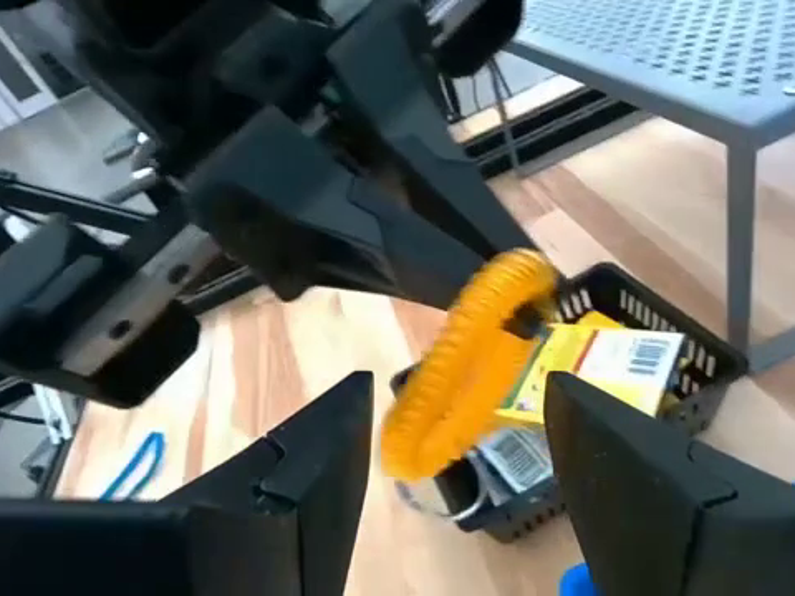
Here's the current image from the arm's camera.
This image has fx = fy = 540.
Does the black bin seen at (603, 290) appear somewhere other than left of the photo's centre?
Answer:
yes
In the picture, is moving to the black bin seen at (603, 290) from the centre a move towards or away from the left edge?
Answer:
away from
